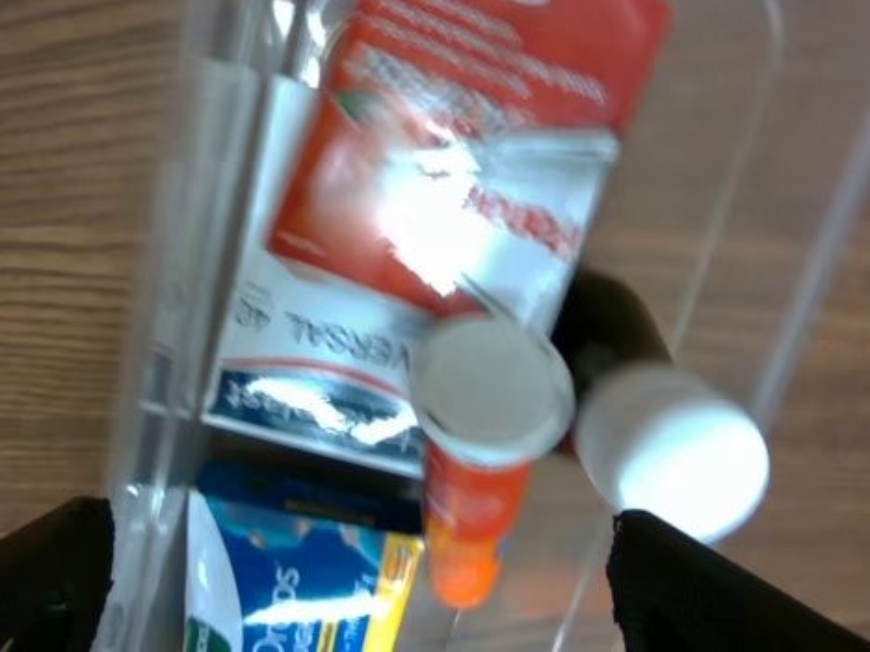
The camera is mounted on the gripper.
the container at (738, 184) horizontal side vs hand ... right
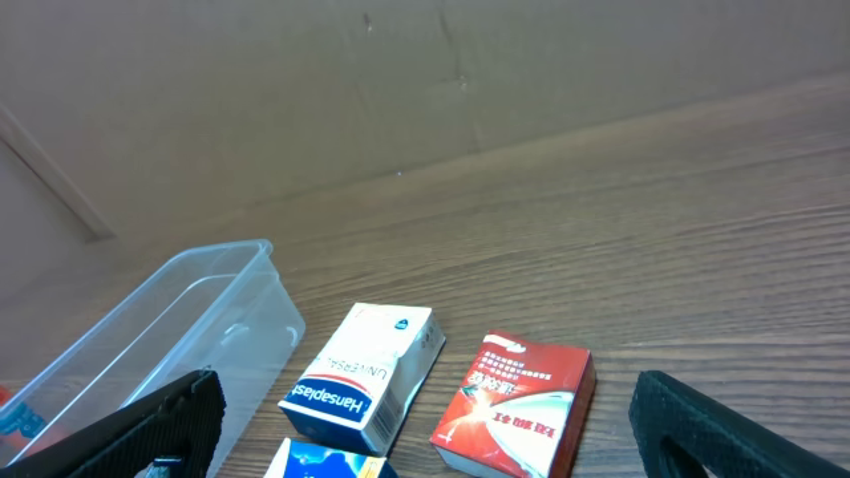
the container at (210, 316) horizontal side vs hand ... left
